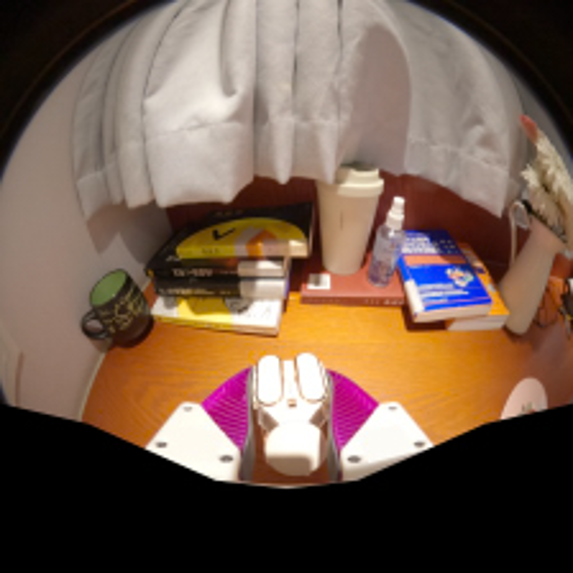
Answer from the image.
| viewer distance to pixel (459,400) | 21 centimetres |
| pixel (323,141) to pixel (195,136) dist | 13 centimetres |
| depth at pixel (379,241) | 31 centimetres |
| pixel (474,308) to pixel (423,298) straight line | 10 centimetres |
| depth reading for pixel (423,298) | 29 centimetres |
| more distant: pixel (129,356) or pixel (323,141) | pixel (129,356) |
